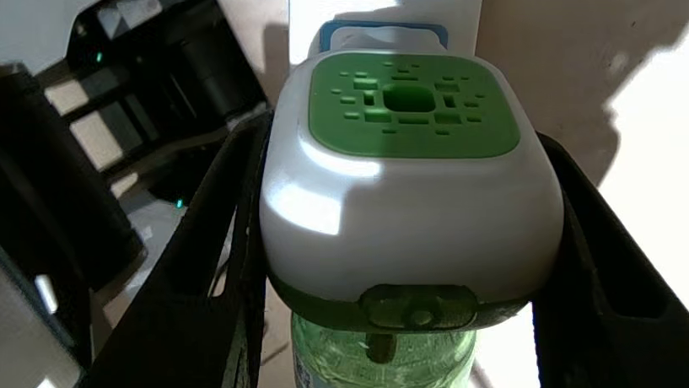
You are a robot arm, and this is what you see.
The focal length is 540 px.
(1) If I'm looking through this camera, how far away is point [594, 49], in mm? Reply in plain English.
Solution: Point [594, 49] has a depth from the camera of 182mm.
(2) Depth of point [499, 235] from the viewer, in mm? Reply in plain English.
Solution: The z-distance from the camera to point [499, 235] is 86mm.
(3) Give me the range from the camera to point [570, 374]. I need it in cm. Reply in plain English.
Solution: Point [570, 374] lies at roughly 8.8cm from the camera.
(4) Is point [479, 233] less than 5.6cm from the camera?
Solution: No.
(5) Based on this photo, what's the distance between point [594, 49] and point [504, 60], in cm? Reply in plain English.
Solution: In the real scene, point [594, 49] and point [504, 60] are separated by 3.0cm, point to point.
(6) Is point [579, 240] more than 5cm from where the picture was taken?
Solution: Yes.
